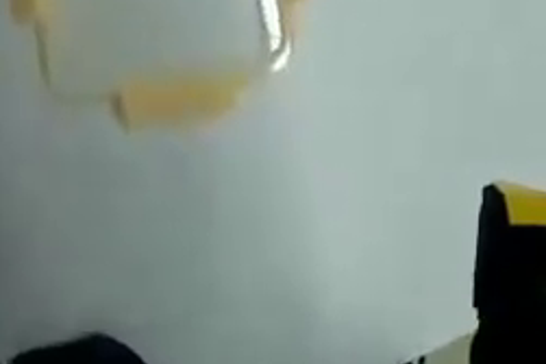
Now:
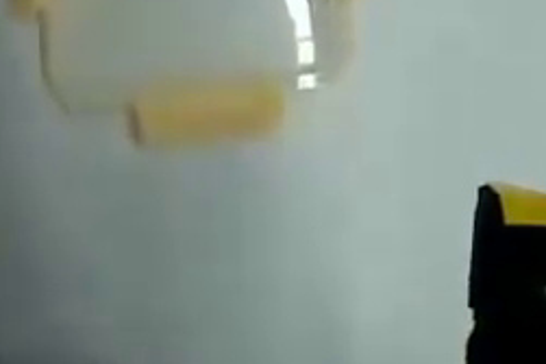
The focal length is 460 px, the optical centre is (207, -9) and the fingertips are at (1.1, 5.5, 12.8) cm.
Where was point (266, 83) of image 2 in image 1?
[233, 72]
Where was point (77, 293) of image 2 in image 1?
[75, 263]
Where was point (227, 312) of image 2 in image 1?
[207, 273]
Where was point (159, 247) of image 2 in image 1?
[146, 216]
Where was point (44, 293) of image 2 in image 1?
[46, 261]
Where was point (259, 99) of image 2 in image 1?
[228, 85]
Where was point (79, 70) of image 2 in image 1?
[73, 66]
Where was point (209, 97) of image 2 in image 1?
[185, 85]
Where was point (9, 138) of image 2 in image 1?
[10, 127]
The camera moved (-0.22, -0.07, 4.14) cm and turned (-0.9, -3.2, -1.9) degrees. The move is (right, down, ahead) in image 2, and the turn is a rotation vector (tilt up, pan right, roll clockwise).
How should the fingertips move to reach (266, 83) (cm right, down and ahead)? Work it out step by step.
Match in image 1: (233, 72)
Lens distortion: small
Without the rotation = (233, 72) rotated by (0.9, 3.2, 1.9) degrees = (256, 66)
Parallax in y = 66 - 83 = -17 px
Pixels from centre = 66 - (-9) = 75 px
Depth = (focal length * move down - pixels from centre * move ahead) / parallax = (460 * (-0.07) - 75 * 4.14) / (-17) = (-32.2 - 310.5) / (-17) = -342.7 / (-17) = 20.2 cm
Right of the camera = (x - centre x) * depth / focal length = (266 - 207) * 20.2 / 460 = 2.6 cm
Down from the camera = (y - centre y) * depth / focal length = (83 - (-9)) * 20.2 / 460 = 4.0 cm
Offset = (right, down, depth) - fingertips = (2.6, 4.0, 20.2) - (1.1, 5.5, 12.8) = (1.5, -1.5, 7.4) cm
Is that point where the fingertips would close? no
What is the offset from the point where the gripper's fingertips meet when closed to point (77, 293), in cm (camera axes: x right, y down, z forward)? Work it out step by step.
Match in image 1: (75, 263)
Lens distortion: too large to triangulate
Estimated depth: about 17.7 cm
Right of the camera: about -6.2 cm
Down from the camera: about 14.3 cm
Offset = (right, down, depth) - fingertips = (-6.2, 14.3, 17.7) - (1.1, 5.5, 12.8) = (-7.3, 8.8, 4.9) cm
Is that point where the fingertips would close? no
